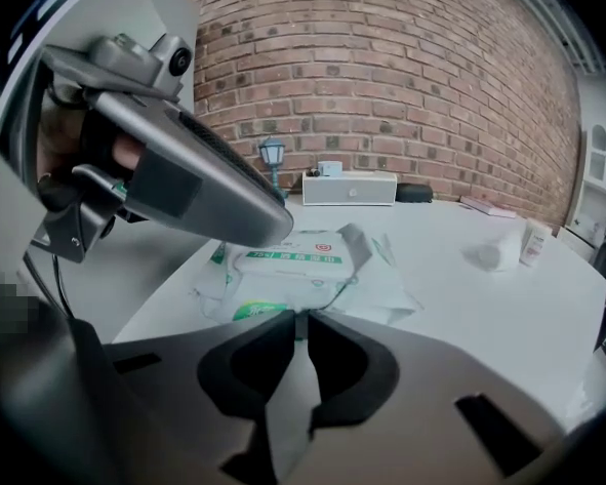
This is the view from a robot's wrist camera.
is the wet wipes pack closer than 200 millimeters to the camera
Yes or no? It may not be in the frame, in which case answer "null".
=> yes
Is the camera more than 70 millimeters away from the point at column 386, row 302? Yes or no?
=> yes
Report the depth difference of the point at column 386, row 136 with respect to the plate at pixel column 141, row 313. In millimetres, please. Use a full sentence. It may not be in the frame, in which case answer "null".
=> null
